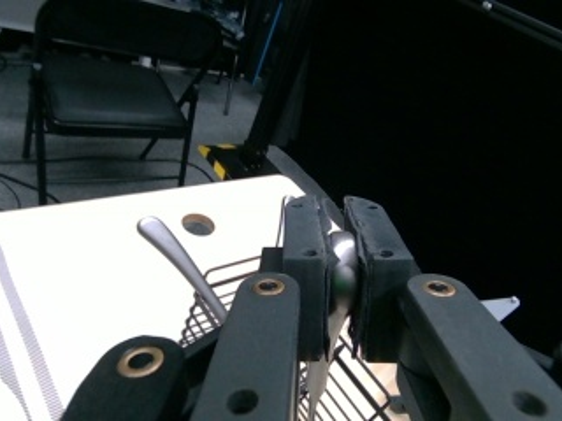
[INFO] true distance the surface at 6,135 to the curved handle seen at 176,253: 163.6 cm
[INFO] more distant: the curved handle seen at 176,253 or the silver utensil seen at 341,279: The curved handle
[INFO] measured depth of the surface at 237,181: 69.2 cm
